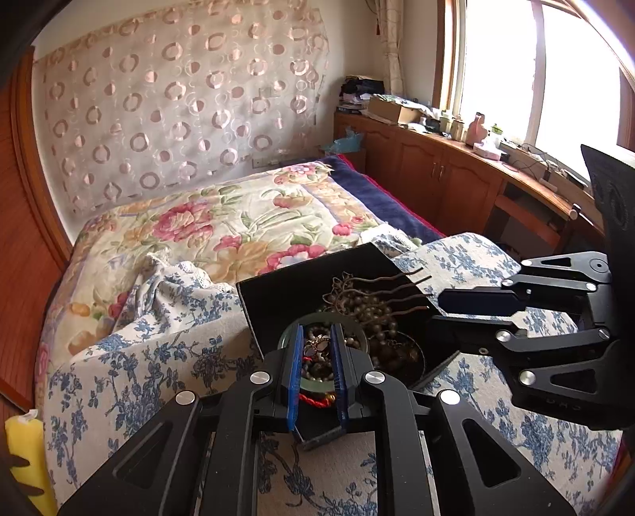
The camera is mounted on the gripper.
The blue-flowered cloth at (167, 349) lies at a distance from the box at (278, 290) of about 5 inches.
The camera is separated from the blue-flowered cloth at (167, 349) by 7 inches.
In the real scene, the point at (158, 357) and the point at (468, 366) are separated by 11 inches, point to point.
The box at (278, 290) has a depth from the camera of 8 inches.
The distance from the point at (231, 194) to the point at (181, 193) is 11 inches.
